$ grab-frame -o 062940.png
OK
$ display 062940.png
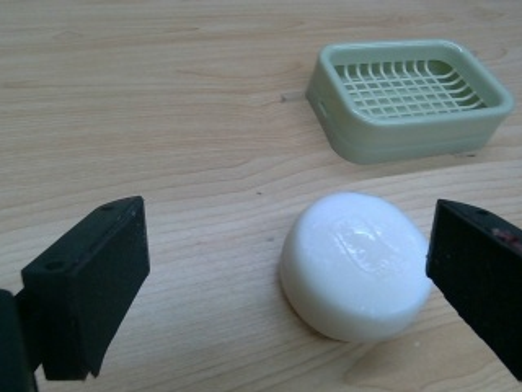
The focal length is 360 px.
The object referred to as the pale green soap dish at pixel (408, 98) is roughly 131 mm long.
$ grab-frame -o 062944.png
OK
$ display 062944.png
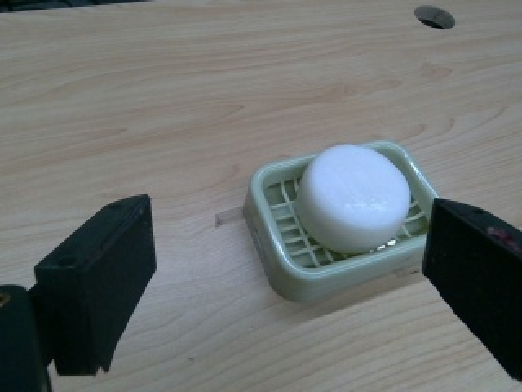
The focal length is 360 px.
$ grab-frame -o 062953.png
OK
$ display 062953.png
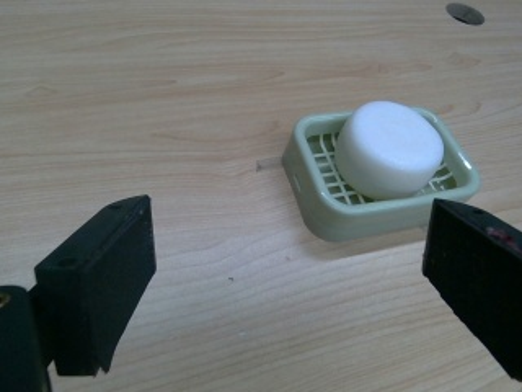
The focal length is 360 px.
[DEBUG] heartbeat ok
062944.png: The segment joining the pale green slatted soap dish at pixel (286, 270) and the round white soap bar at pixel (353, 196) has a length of 56 mm.
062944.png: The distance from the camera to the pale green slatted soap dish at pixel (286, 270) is 199 mm.
